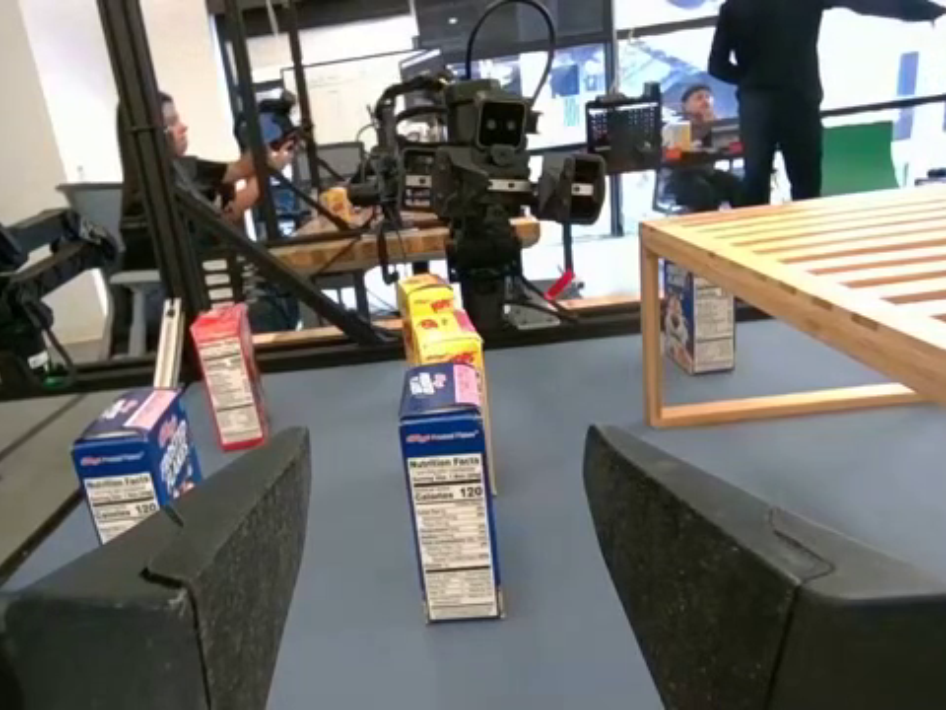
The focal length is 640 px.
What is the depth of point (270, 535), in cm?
8.3
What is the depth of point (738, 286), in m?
0.33
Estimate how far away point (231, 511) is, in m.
0.07
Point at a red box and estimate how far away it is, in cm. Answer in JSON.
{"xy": [219, 328], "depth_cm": 55.4}
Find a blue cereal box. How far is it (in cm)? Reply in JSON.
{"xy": [696, 302], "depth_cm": 59.0}
